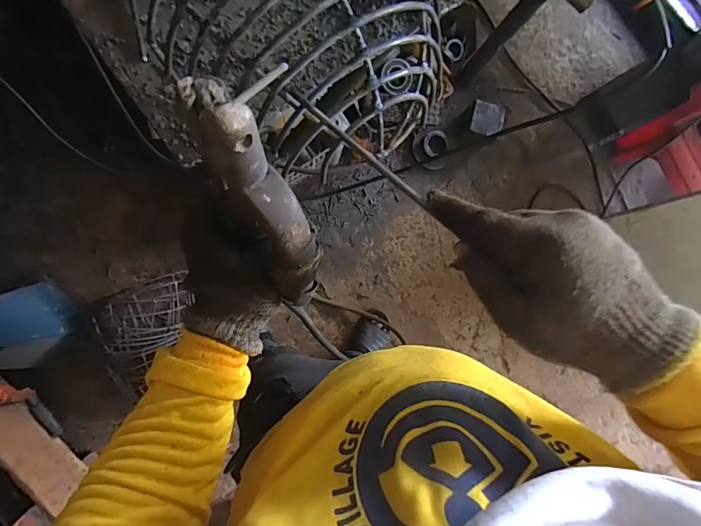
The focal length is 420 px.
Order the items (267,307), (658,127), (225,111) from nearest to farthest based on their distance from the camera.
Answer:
(225,111), (267,307), (658,127)

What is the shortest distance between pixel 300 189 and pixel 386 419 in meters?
1.029

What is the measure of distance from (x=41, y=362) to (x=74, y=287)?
0.215m

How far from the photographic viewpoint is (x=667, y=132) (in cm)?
122.3

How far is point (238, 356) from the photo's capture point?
32.4cm

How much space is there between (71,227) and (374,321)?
35.61 inches

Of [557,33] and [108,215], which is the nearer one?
[108,215]

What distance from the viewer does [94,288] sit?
1.197 meters

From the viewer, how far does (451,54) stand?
1.221 m

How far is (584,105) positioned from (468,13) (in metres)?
0.498

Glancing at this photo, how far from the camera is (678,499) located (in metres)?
0.195

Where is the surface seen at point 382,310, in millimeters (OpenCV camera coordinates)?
(102, 150, 1303)

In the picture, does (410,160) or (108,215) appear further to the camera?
(410,160)

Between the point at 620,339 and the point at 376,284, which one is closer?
the point at 620,339

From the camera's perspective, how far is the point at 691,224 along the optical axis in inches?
42.86

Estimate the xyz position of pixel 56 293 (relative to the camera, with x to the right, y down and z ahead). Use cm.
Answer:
(-79.7, 8.1, 112.7)

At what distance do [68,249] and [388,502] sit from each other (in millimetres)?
1265

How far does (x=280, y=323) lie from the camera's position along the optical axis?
125.9cm

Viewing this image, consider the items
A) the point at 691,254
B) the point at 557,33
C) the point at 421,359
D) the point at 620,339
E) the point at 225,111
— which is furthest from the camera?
the point at 557,33

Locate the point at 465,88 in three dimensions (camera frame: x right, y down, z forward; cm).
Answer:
(36.1, -55.0, 131.1)

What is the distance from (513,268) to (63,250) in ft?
4.251

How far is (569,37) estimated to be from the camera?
4.585 feet

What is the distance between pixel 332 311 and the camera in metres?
1.276
